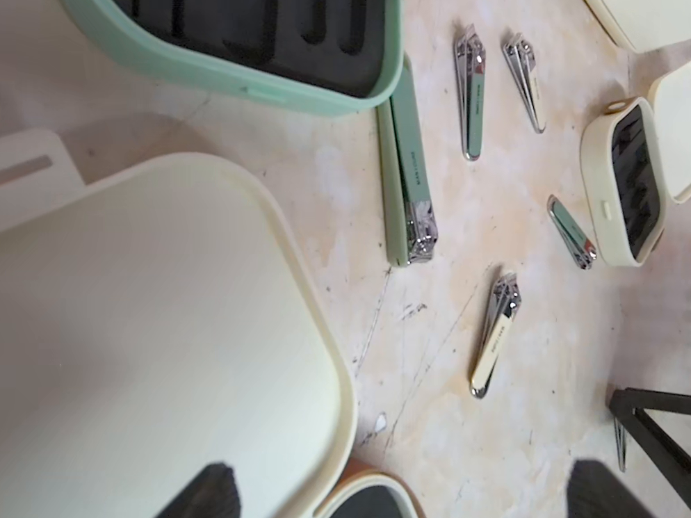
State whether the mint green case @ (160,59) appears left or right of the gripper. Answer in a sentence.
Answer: In the photo, the mint green case @ (160,59) is found to the left of the gripper.
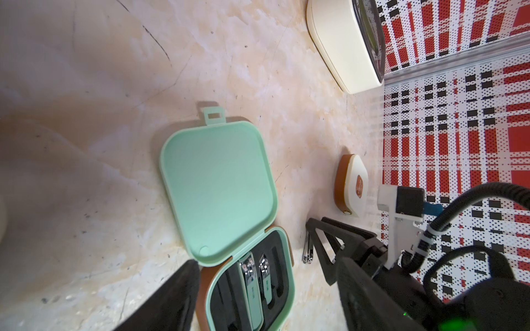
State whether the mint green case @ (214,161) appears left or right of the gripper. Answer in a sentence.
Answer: In the photo, the mint green case @ (214,161) is found to the left of the gripper.
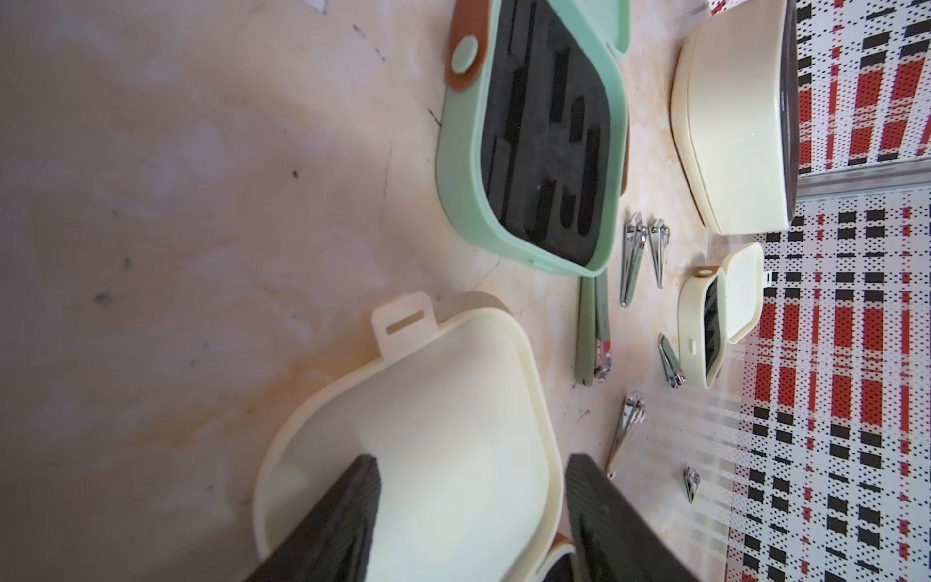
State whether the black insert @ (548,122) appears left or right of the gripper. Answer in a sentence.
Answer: In the photo, the black insert @ (548,122) is found to the right of the gripper.
